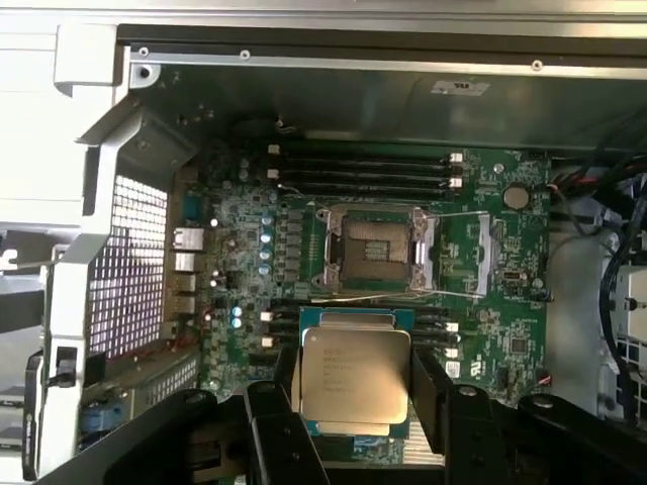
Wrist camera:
Question: What's the distance from my viewpoint to point (428,216)?
Answer: 13.0 in

Question: depth check: point (519,439) beyond the cpu located at (354,377)?
Answer: nope

Question: The cpu located at (354,377) and point (379,205): distance?
Answer: 8.5 in

Question: Can you estimate how far point (519,439) is from point (551,264)?
Answer: 11.3 in

Question: depth of point (585,377)
Answer: 12.8 in

Question: Depth of point (393,20) from the viewer?
Answer: 14.3 in

